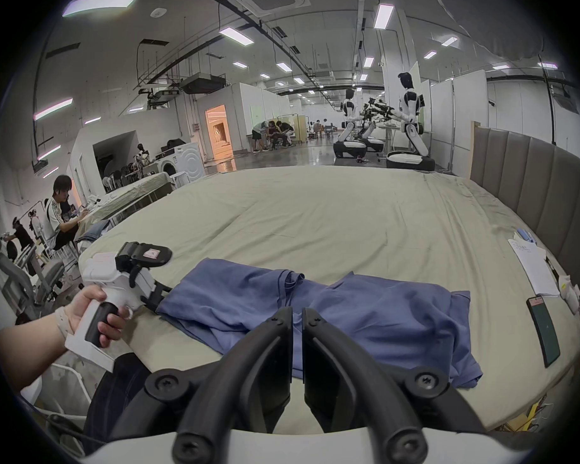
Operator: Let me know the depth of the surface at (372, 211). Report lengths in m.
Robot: approx. 0.47 m
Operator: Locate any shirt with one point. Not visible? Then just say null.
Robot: (370, 313)
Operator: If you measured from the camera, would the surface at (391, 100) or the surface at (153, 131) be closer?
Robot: the surface at (391, 100)
